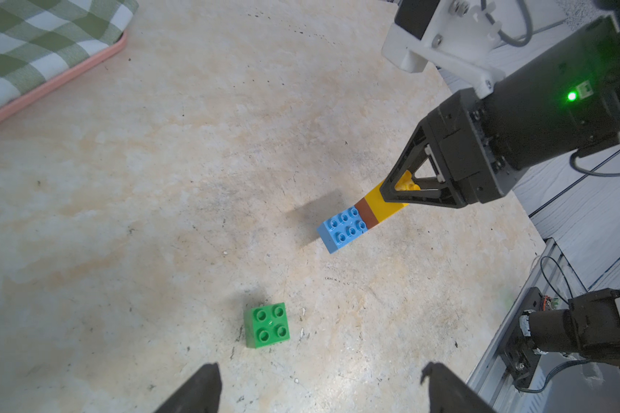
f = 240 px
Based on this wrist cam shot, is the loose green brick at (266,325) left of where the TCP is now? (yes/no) yes
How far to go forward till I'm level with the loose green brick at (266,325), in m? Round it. Around 0.09 m forward.
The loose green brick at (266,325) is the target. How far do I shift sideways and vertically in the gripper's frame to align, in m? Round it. Move the gripper 0.04 m left and 0.08 m down.
